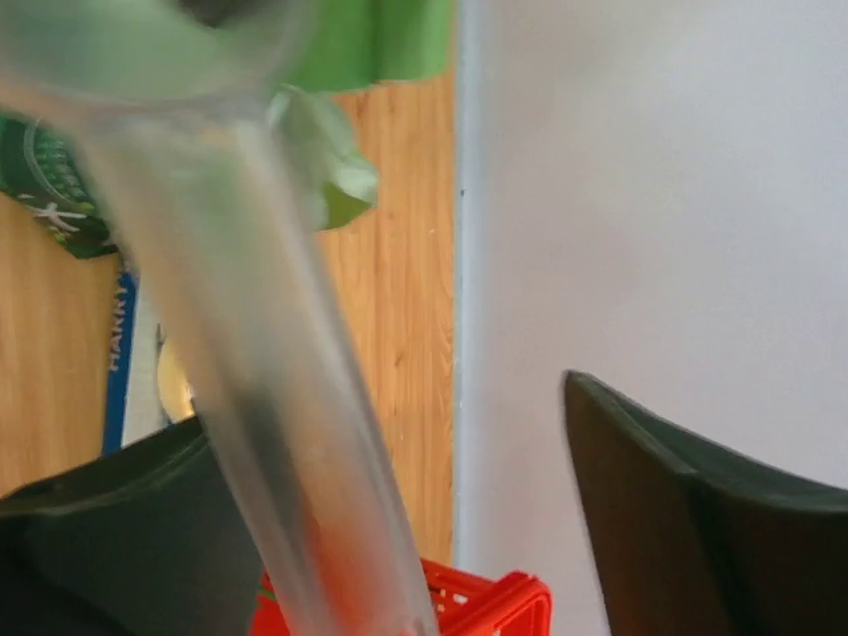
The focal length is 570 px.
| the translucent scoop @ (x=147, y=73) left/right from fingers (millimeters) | 34 to the left |
